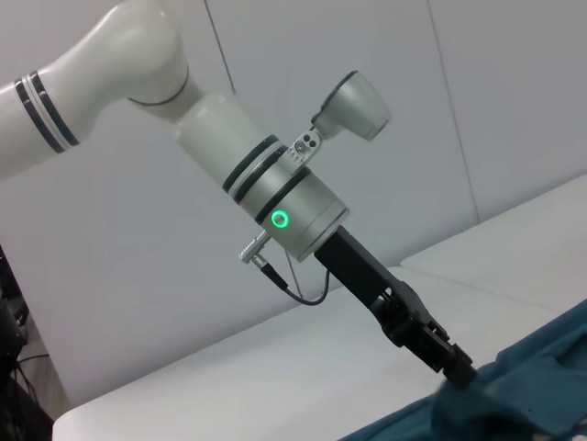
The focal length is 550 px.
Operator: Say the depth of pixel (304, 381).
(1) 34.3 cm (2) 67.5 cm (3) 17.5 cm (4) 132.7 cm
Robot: 2
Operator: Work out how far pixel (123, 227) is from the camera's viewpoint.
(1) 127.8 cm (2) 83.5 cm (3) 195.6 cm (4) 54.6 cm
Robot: 2
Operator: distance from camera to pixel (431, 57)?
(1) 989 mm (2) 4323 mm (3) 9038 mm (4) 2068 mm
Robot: 1
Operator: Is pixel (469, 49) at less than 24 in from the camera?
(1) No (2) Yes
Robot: 1
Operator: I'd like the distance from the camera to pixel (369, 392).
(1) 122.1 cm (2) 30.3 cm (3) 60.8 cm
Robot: 3
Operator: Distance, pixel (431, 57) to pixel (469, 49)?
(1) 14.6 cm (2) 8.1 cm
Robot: 2
